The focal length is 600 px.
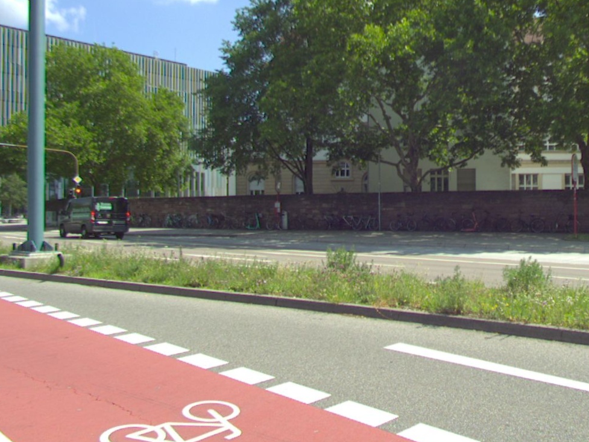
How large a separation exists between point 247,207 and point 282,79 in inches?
490

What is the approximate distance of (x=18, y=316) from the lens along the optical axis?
28.4ft

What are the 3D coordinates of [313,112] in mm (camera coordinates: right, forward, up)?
(1084, 33002, 5771)

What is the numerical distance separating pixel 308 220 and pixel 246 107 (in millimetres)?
7752

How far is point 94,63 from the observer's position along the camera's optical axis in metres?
56.2

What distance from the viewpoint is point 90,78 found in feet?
184

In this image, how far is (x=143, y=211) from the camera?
49665mm

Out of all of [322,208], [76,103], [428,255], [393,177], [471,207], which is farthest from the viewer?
[76,103]

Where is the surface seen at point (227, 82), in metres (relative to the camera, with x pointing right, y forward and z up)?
(-4.03, 38.19, 8.36)

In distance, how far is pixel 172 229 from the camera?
4649 centimetres

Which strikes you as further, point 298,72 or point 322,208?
point 322,208

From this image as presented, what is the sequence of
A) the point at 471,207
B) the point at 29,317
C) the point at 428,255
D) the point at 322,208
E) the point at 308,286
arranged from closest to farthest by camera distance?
the point at 29,317
the point at 308,286
the point at 428,255
the point at 471,207
the point at 322,208

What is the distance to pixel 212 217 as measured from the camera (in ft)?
141

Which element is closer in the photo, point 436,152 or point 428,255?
point 428,255

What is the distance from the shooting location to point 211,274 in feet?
32.4

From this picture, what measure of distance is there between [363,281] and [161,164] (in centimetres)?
5273

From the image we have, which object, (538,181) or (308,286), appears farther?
(538,181)

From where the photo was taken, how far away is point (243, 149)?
38275mm

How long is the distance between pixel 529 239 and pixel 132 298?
66.3 feet

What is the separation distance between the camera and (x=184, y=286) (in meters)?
10.0

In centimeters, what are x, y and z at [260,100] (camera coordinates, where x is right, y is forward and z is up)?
(-183, 3461, 665)

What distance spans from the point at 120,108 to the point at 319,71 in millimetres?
25907

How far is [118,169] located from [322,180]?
21.3m
